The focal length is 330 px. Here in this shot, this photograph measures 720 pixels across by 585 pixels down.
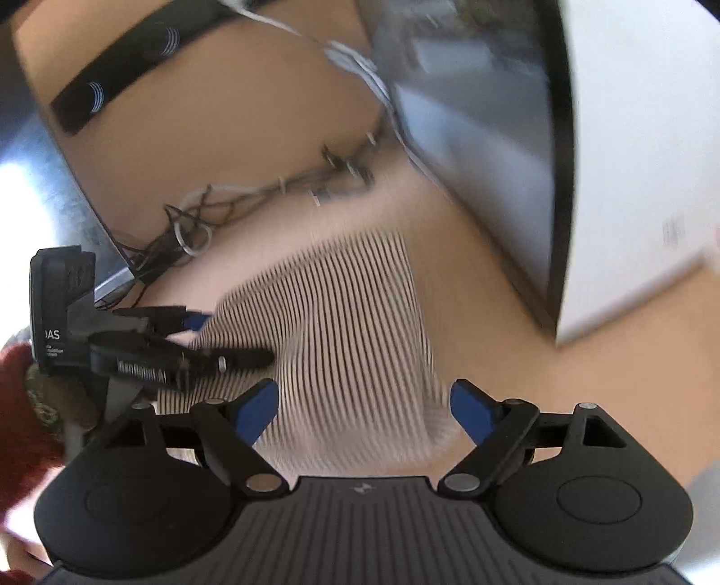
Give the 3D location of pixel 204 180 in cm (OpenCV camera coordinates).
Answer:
(-25.8, -19.0, 46.9)

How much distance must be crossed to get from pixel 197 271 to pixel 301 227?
0.581ft

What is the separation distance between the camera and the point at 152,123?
383 mm

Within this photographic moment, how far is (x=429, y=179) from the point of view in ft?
1.334

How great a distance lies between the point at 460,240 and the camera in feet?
1.068

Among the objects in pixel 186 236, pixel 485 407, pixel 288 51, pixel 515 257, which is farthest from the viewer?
pixel 186 236

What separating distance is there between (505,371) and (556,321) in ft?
0.168

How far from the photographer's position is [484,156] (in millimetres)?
233

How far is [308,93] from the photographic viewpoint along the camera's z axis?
42.8 centimetres

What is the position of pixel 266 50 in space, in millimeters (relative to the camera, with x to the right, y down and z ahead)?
(-141, -349, 364)

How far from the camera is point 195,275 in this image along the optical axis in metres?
0.457

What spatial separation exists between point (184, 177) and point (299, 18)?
30.1 centimetres

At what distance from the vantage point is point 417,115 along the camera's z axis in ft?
1.170

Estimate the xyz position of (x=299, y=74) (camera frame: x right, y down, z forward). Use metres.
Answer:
(-0.097, -0.324, 0.403)

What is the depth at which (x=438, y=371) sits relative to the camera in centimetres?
24.6

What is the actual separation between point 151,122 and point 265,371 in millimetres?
433

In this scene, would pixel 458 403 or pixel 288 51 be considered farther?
pixel 288 51

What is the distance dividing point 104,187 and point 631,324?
2.333 ft

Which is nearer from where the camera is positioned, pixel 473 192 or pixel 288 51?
pixel 473 192

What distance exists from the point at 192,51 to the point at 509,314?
51.3cm

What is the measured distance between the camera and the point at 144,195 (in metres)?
0.450

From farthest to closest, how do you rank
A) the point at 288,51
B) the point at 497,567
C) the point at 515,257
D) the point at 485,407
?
the point at 288,51, the point at 515,257, the point at 485,407, the point at 497,567

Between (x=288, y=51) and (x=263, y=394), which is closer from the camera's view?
(x=263, y=394)
